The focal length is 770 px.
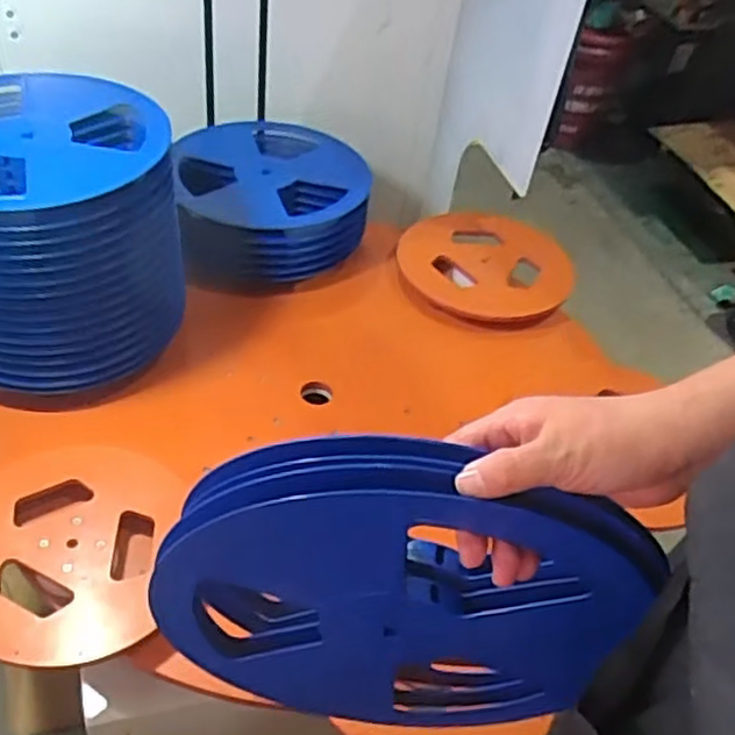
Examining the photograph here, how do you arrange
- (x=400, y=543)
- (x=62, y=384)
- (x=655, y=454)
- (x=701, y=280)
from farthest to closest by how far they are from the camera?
(x=701, y=280), (x=62, y=384), (x=400, y=543), (x=655, y=454)

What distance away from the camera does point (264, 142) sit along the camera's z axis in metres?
1.240

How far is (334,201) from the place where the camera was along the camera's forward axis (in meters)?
1.160

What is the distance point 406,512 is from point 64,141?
662mm

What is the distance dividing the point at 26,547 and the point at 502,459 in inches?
22.68

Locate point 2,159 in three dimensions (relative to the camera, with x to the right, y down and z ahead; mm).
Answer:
(-392, -222, 823)

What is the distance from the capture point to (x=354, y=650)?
20.56 inches

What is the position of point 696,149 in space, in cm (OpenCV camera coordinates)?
(98.7, -65.2, 251.7)

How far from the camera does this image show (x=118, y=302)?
89.7cm

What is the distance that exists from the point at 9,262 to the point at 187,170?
423mm

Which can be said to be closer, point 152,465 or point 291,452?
point 291,452

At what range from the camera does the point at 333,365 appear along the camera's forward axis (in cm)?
107.4

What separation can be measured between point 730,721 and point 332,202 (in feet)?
3.254

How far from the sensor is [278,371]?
103.6 centimetres

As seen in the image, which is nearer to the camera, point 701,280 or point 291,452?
point 291,452

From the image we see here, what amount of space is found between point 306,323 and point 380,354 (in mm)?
117

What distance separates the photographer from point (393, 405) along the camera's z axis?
102.5 cm

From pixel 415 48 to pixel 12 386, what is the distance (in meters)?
0.886

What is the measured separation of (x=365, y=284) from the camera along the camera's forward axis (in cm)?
123.4

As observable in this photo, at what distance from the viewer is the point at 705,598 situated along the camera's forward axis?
0.289m

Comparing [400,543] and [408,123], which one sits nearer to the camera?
[400,543]

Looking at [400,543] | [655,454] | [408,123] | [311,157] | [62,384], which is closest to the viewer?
[655,454]

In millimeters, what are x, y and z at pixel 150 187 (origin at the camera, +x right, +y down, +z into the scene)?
(-236, -193, 839)
